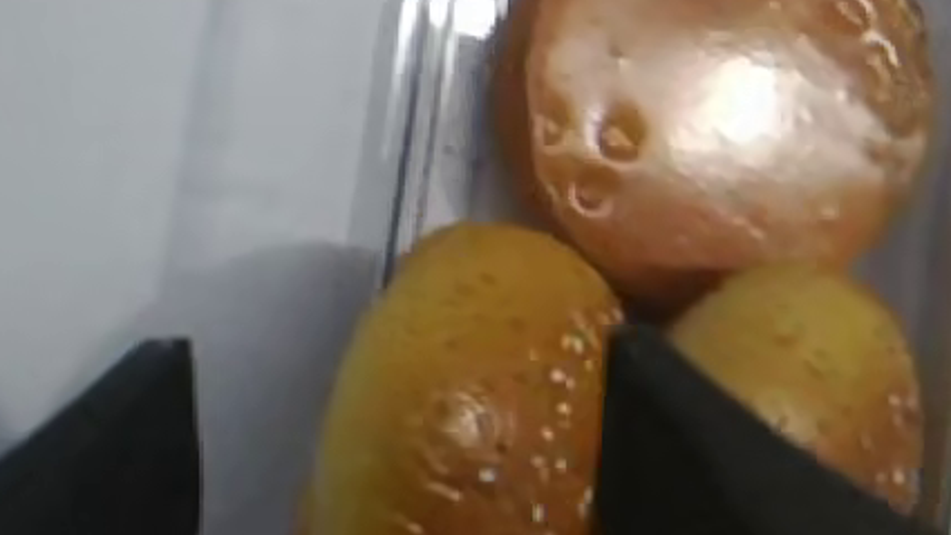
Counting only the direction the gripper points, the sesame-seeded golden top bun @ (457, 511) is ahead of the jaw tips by 2.8 centimetres.
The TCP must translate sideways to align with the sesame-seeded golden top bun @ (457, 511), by 0.9 centimetres right.
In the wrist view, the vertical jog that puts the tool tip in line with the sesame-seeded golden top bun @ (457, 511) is 2.9 centimetres down.
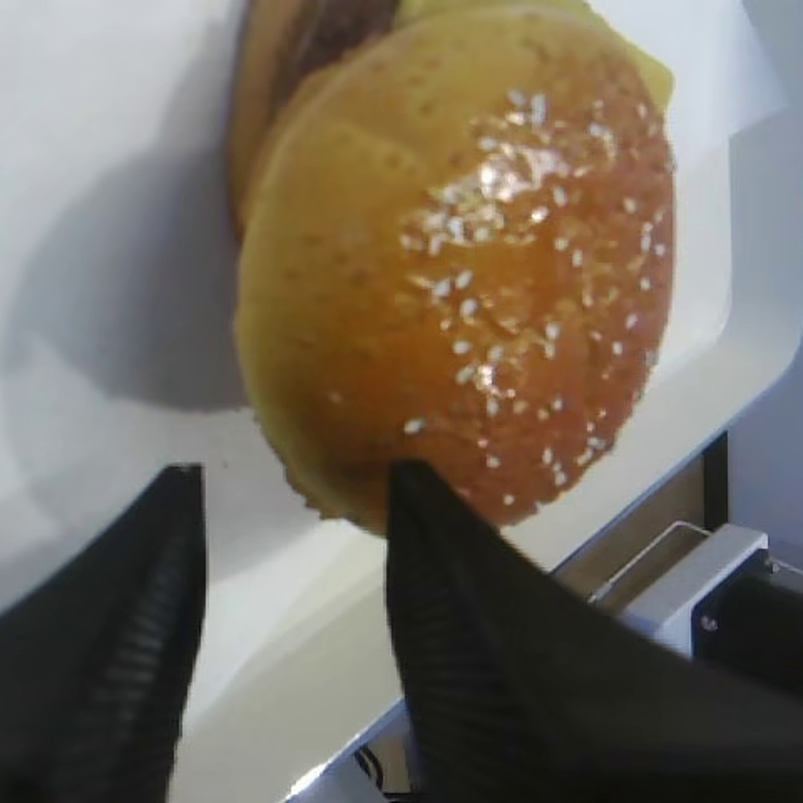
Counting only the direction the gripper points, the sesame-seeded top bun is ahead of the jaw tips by 0.7 centimetres.
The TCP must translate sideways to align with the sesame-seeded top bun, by 2.4 centimetres right.
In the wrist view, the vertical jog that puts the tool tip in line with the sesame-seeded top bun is 4.3 centimetres up.
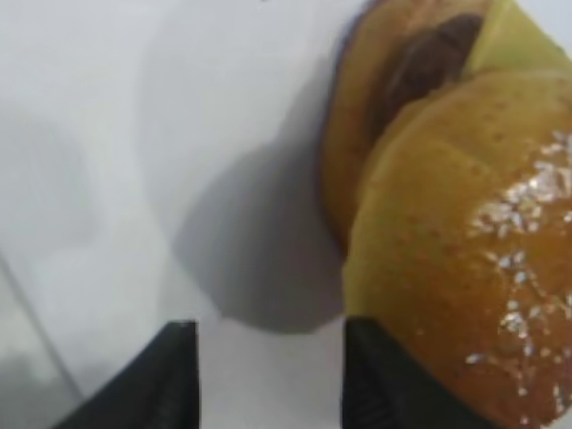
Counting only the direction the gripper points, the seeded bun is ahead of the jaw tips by 1.5 centimetres.
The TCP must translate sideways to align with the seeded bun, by 4.8 centimetres right.
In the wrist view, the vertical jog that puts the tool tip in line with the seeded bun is 2.6 centimetres up.
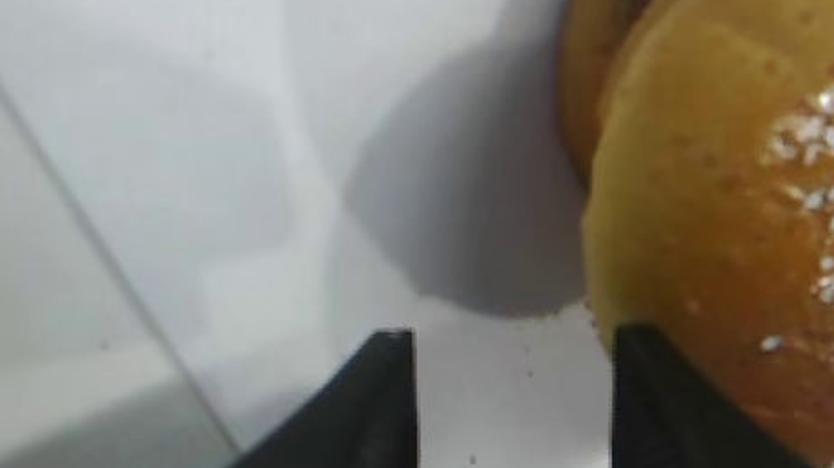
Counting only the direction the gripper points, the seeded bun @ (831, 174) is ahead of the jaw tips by 0.8 centimetres.
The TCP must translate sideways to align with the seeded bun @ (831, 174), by 4.2 centimetres right.
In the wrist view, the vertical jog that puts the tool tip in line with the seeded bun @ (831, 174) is 3.3 centimetres up.
